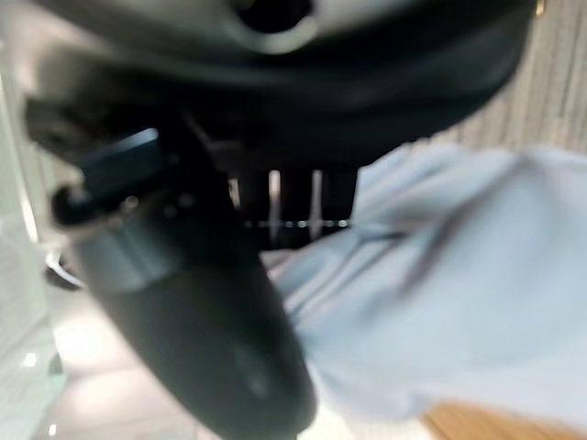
Measured from the camera, point x=386, y=218 is 0.097 m away.
The estimated depth of point x=404, y=116 from the camera is 0.062 m.
The camera is separated from point x=507, y=398 by 0.085 m.
The distance from the camera to point x=269, y=320 is 0.070 m.
Point x=464, y=207 sits 0.090 m from the camera.
As the crow flies, point x=269, y=320 to point x=289, y=367 is 0.015 m.
In the real scene, point x=507, y=398 and point x=477, y=357 are separated by 0.019 m, point to point.
